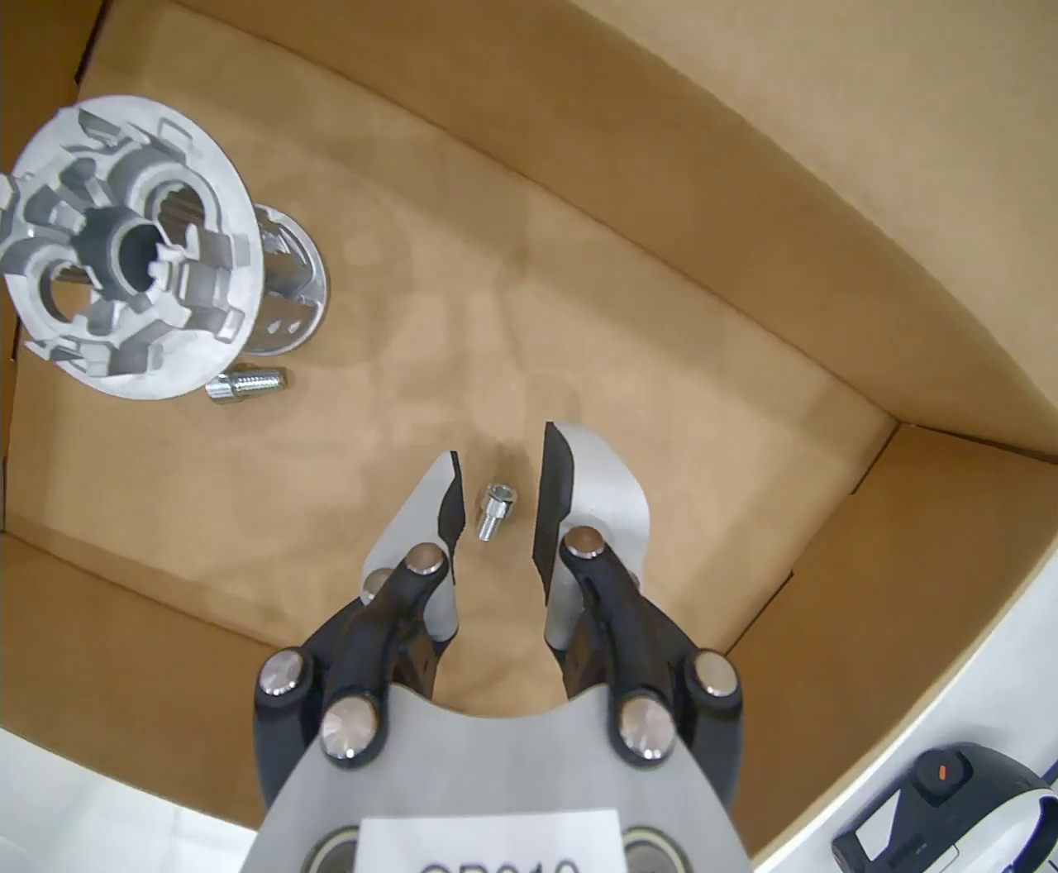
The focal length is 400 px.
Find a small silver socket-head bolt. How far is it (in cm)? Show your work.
Pixel: (498, 510)
Opposite edges: (488, 540), (504, 484)
Size in the image = √((504 − 488)² + (540 − 484)²) = 58 px
Physical size ≈ 2.2 cm
Distance = focal length × physical size ÷ size in the image = 400 × 2.2 ÷ 58 = 15.2 cm
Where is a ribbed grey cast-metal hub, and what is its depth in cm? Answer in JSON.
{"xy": [125, 256], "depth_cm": 7.4}
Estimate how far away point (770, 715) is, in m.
0.140
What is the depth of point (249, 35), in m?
0.108
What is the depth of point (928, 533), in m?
0.125
